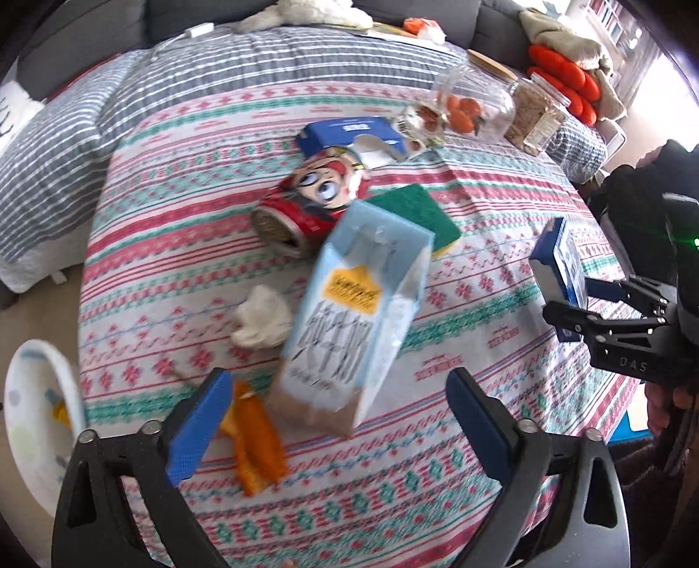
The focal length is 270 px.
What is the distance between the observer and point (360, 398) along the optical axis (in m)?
0.119

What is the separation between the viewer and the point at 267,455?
120 millimetres

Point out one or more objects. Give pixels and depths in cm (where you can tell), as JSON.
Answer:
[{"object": "crumpled white tissue", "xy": [262, 319], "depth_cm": 14.9}, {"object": "blue tissue box", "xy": [350, 136], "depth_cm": 23.0}, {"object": "white round bin", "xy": [39, 420]}, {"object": "yellow label", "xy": [352, 290], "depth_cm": 13.0}]

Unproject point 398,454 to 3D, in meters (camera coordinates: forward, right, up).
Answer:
(0.142, 0.035, -0.100)

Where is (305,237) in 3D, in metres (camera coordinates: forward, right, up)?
(0.154, -0.022, 0.033)

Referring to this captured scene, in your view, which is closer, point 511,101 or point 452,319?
point 452,319

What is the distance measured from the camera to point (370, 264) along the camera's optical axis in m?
0.133

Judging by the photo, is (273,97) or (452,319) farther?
(273,97)

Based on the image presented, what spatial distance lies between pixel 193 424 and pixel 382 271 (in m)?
0.108

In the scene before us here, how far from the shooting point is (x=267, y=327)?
148 millimetres

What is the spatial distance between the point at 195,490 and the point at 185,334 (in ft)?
0.337

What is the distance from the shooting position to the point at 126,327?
0.145 metres

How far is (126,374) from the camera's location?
0.133m

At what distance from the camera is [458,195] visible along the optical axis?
0.245 meters

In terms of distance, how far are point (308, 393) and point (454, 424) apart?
107mm

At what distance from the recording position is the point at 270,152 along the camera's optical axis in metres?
0.230

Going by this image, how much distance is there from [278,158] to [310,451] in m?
0.243

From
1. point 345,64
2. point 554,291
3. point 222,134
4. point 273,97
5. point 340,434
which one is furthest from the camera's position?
point 345,64
